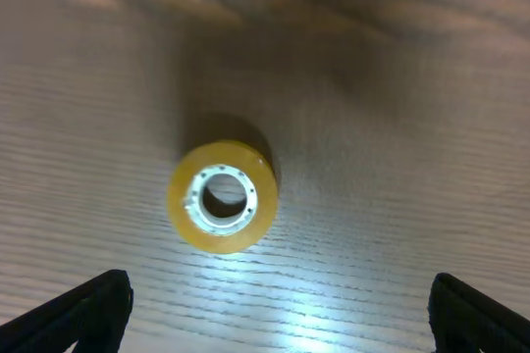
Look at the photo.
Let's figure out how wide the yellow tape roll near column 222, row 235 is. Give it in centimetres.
about 5.3 centimeters

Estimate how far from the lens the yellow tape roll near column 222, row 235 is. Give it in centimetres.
about 15.6 centimeters

